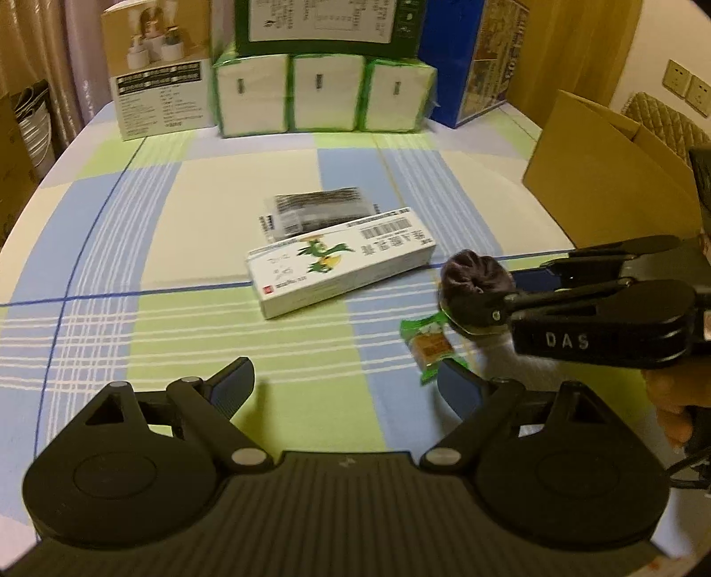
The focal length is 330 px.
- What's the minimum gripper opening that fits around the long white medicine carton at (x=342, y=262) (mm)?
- Approx. 45 mm
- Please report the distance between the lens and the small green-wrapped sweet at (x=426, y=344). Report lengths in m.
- Approx. 0.194 m
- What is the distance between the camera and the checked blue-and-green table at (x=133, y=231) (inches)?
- Approx. 9.5 in
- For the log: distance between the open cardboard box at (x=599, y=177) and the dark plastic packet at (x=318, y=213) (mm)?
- Approx. 266 mm
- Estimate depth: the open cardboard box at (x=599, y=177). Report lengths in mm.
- Approx. 237 mm
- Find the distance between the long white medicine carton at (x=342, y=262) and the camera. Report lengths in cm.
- Approx. 20.9 cm
